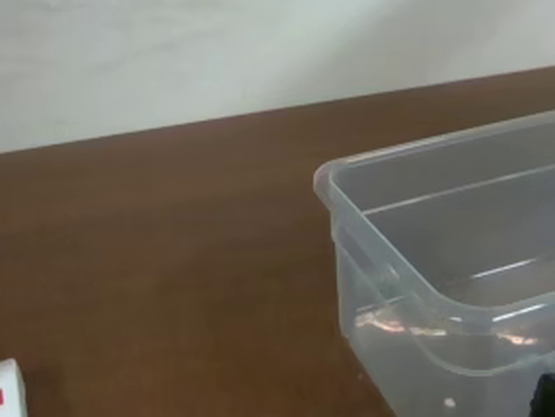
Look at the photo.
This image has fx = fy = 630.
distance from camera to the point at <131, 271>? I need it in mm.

Approx. 420mm.

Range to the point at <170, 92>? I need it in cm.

Approx. 60.7cm.

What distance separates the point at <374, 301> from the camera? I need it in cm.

Approx. 29.2cm.

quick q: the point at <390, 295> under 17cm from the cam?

No.

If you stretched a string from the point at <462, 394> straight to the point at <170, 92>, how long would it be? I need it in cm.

Approx. 43.6cm.

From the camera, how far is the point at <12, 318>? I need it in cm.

Approx. 38.3cm.

